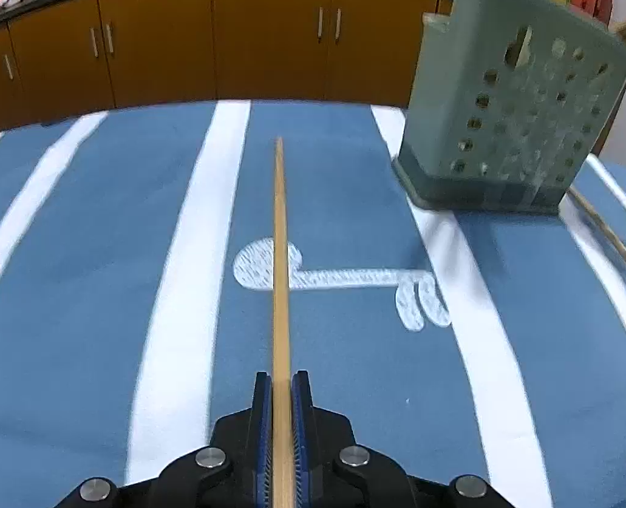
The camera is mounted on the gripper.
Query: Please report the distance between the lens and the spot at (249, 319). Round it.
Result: approx. 6 inches
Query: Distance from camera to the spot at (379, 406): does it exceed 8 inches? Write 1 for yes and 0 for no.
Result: 0
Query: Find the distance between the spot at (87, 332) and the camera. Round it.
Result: approx. 6 inches
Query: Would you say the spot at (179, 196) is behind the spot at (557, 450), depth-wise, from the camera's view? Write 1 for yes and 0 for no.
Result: 1
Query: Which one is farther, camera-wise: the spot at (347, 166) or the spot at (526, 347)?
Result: the spot at (347, 166)
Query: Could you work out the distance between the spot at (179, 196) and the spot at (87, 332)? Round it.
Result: approx. 4 inches
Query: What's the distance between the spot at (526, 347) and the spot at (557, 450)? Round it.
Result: approx. 2 inches
